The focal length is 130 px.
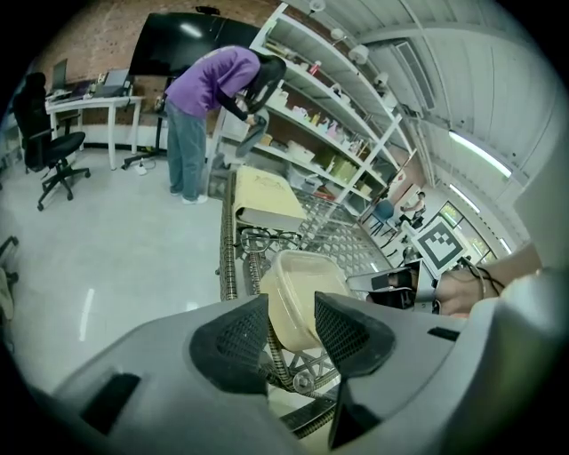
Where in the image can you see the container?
(302, 293)

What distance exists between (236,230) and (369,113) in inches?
104.89

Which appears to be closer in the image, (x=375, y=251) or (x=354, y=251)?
(x=354, y=251)

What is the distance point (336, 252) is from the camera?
37.5 cm

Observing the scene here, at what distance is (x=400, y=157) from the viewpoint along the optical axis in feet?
8.08

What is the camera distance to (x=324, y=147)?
1.91m

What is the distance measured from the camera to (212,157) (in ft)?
3.71

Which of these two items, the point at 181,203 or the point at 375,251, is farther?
the point at 181,203

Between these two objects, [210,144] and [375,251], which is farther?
[210,144]

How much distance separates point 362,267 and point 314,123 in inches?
60.92

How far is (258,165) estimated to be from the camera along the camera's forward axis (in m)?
1.85

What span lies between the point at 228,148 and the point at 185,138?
988 millimetres

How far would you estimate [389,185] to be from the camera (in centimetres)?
210.6

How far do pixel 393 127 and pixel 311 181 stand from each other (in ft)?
4.78

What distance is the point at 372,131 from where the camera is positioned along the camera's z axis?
136.8 cm

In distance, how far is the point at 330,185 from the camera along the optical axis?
95.08 inches

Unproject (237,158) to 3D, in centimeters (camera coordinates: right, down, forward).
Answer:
(-52.3, -71.8, 126.2)

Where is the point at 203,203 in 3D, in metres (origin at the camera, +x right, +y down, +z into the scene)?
(-0.784, -0.226, 1.111)
